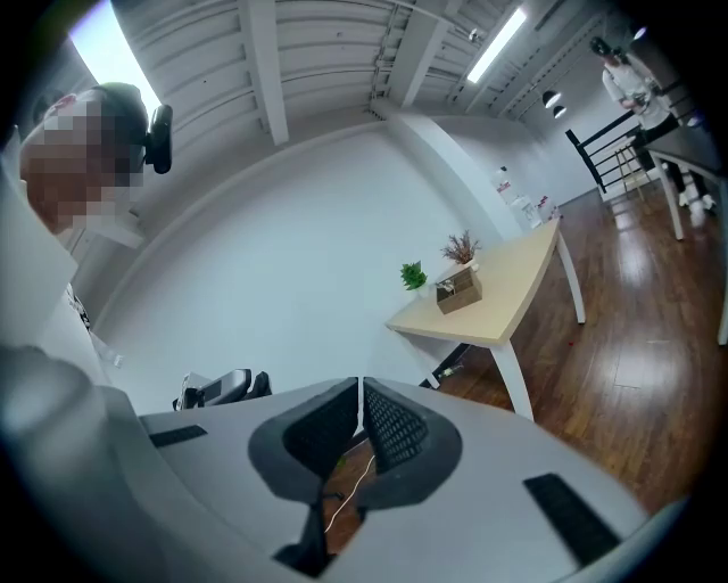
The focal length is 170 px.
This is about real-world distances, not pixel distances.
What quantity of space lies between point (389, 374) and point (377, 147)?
7.784 ft

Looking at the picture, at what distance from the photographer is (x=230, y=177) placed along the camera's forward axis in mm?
1184

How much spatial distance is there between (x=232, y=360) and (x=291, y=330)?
0.547 metres

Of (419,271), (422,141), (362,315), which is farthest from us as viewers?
(422,141)

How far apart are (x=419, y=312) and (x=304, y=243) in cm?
102.4

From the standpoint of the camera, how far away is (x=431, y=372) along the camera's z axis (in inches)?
55.60

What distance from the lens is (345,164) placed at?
151.4 centimetres

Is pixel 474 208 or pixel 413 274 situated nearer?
pixel 413 274

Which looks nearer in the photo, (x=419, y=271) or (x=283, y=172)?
(x=419, y=271)

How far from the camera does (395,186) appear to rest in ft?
5.209

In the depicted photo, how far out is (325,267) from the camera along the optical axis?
4.407ft

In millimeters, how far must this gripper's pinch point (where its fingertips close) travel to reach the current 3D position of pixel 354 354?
1267

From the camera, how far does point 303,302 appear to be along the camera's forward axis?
127.5cm

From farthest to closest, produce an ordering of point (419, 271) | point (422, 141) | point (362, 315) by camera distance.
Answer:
point (422, 141)
point (362, 315)
point (419, 271)

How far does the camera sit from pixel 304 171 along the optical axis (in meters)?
1.418

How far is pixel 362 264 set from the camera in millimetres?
1405

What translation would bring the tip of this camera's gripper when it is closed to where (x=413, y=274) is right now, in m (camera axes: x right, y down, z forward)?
(0.394, -0.185, 1.114)

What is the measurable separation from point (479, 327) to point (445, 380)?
45.26 inches

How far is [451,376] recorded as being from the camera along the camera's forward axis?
1.352m

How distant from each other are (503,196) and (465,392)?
2.354 m

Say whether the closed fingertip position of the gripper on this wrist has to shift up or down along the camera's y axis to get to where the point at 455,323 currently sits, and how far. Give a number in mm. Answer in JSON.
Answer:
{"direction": "down", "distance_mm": 69}

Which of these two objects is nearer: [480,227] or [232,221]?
[232,221]

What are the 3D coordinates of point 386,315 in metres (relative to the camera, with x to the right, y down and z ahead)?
(0.210, 0.188, 1.388)

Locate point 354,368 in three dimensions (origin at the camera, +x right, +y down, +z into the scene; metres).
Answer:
(-0.049, 0.591, 1.283)

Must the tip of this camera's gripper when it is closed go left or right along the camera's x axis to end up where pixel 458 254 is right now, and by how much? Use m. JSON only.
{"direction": "right", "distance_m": 0.622}

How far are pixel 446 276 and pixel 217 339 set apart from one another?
1925 millimetres

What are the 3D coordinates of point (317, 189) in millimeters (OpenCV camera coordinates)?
(-392, -952, 1418)
